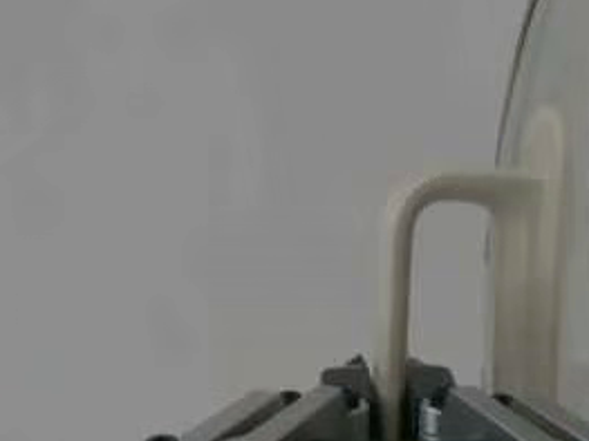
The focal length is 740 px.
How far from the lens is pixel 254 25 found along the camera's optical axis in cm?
47.2

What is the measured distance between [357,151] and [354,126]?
0.016 meters

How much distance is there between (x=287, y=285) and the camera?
48.4 cm

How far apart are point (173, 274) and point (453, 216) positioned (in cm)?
18.7

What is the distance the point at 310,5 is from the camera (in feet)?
1.537

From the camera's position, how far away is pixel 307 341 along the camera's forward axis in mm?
485

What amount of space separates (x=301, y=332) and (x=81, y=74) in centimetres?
21.7

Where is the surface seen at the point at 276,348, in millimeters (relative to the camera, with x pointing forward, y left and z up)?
(486, 10, -82)

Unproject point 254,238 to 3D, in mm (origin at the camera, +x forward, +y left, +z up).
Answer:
(484, 25, -11)

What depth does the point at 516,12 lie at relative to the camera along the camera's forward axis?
468 millimetres

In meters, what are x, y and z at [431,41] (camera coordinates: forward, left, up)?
(0.472, -0.090, 0.117)

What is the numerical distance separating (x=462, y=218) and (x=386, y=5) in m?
0.147

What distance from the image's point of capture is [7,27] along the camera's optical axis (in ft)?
1.566

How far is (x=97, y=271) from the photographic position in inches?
19.31

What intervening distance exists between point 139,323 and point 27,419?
0.314 ft

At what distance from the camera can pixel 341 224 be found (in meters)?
0.481

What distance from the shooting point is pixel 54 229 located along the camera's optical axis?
1.608 ft

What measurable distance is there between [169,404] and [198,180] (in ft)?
0.480
